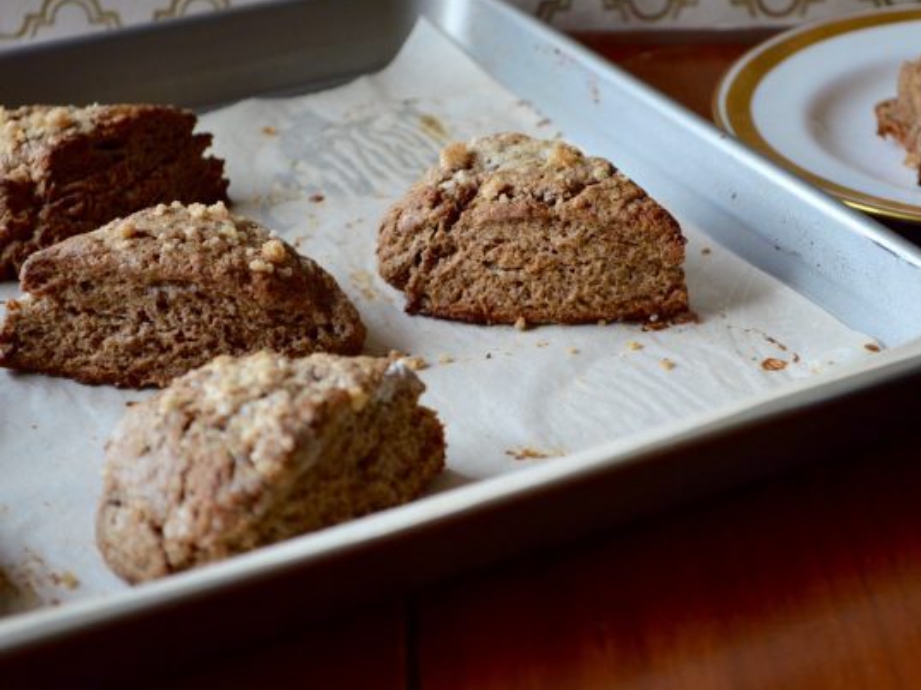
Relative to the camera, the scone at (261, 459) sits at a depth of 19.1 inches.
